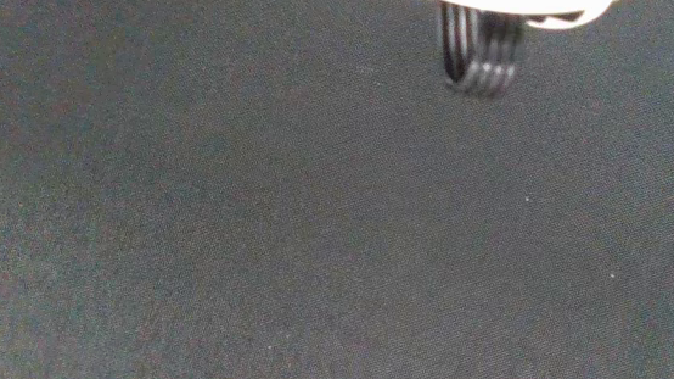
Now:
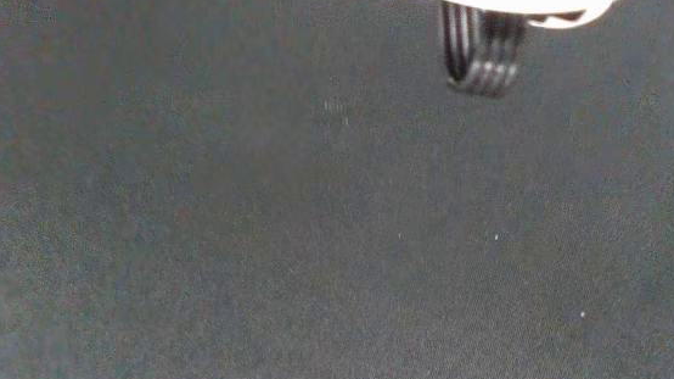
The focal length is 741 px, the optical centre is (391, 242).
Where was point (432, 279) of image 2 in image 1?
[463, 239]
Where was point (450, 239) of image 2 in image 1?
[481, 199]
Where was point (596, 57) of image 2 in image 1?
[631, 15]
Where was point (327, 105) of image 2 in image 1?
[359, 61]
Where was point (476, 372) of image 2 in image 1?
[506, 332]
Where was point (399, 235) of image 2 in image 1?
[430, 195]
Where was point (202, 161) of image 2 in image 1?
[231, 118]
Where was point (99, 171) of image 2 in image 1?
[125, 127]
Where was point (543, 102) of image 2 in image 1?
[576, 61]
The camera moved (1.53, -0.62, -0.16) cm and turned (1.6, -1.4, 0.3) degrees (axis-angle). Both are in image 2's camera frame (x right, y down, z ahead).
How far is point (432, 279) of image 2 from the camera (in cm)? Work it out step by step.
Match in image 1: (463, 239)
Lens distortion: small
With the camera's turn undone = (463, 239) rotated by (-1.6, 1.4, -0.3) degrees = (481, 259)
Disparity in x = 481 - 432 = 49 px
Pixels from centre = 481 - 391 = 90 px
Depth = (focal length * move right - pixels from centre * move ahead) / disparity = (741 * 1.53 - 90 * (-0.16)) / 49 = (1133.73 - (-14.4)) / 49 = 1148.13 / 49 = 23.4 cm
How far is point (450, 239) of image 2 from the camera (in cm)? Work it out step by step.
Match in image 1: (481, 199)
Lens distortion: small
With the camera's turn undone = (481, 199) rotated by (-1.6, 1.4, -0.3) degrees = (499, 219)
Disparity in x = 499 - 450 = 49 px
Pixels from centre = 499 - 391 = 108 px
Depth = (focal length * move right - pixels from centre * move ahead) / disparity = (741 * 1.53 - 108 * (-0.16)) / 49 = (1133.73 - (-17.28)) / 49 = 1151.01 / 49 = 23.5 cm
